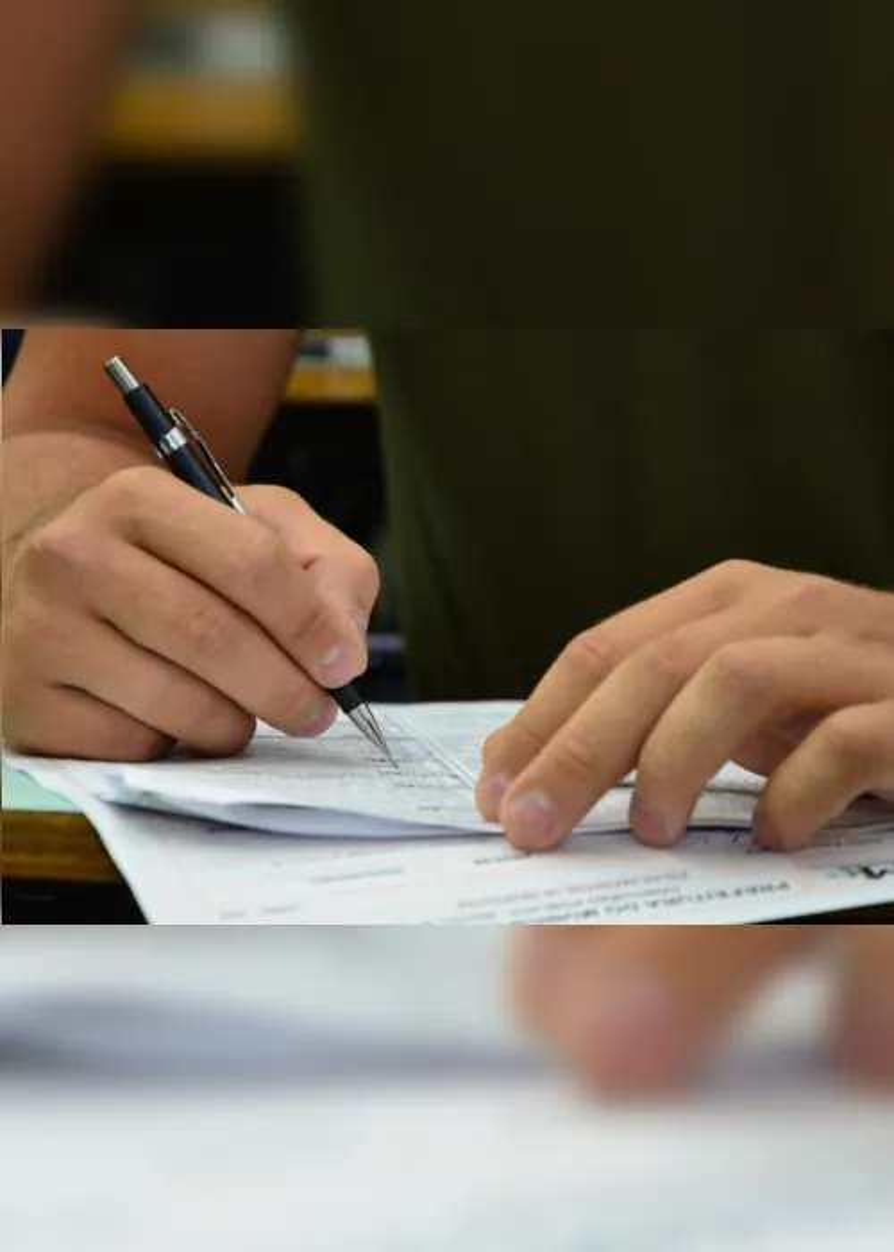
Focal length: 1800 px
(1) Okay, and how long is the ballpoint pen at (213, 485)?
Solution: approx. 13.6 centimeters
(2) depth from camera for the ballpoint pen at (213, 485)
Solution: approx. 49.9 centimeters
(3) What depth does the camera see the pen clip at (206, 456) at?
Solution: approx. 49.8 centimeters
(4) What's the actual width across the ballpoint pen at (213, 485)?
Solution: approx. 0.8 centimeters
